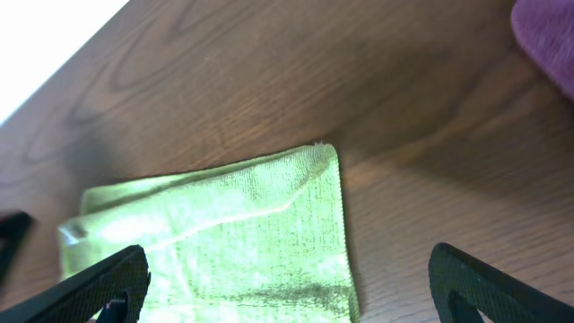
[request] Does the left half of the photo contain less or more of the purple cloth at (543, 17) than the right half?
[reply] less
[request] Suppose the left side of the image were blacked out. Would the part of the purple cloth at (543, 17) be hidden?
[reply] no
